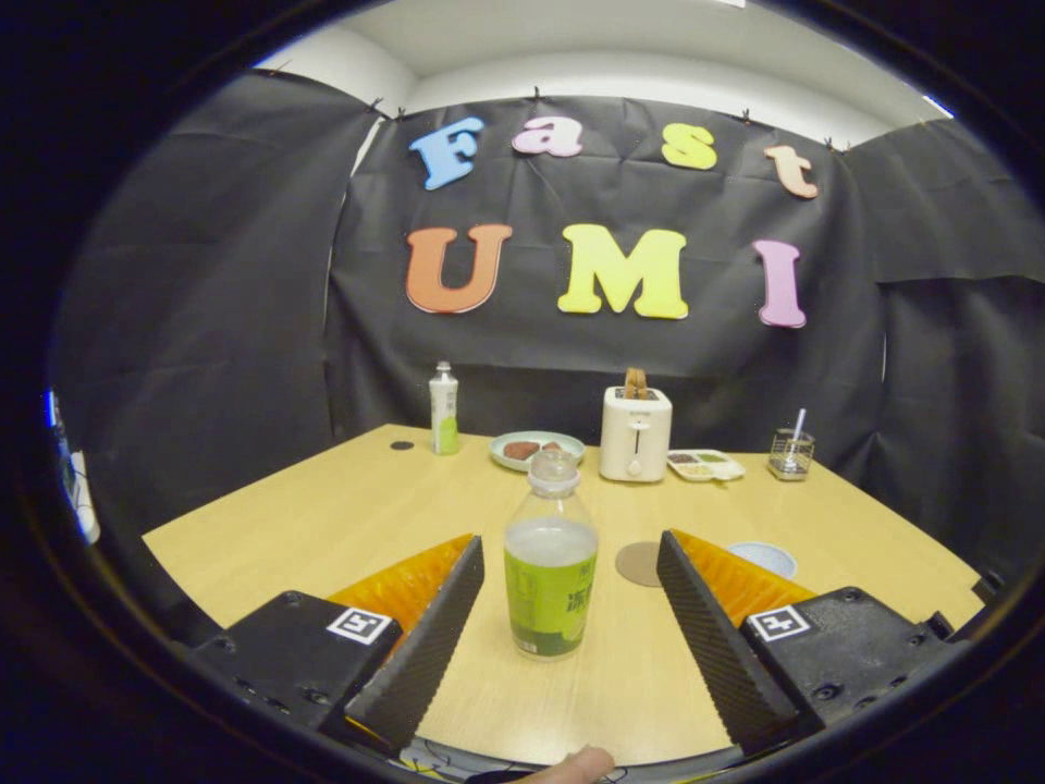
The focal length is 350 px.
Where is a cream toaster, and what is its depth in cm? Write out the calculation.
Location: (634, 450)
Edge pixels: (601, 432), (669, 436)
Size in the image = √((669 - 601)² + (436 - 432)²) = 68 px
True size ≈ 12.2 cm
Depth = focal length × true size / size in the image = 350 × 12.2 / 68 = 62.8 cm
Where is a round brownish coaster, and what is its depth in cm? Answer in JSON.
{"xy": [638, 553], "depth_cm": 37.0}
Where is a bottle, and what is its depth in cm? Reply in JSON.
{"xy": [551, 537], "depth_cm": 17.3}
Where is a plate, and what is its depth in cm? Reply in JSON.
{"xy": [498, 455], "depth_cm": 65.2}
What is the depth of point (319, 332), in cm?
83.1
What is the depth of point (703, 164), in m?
0.774
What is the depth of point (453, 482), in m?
0.551
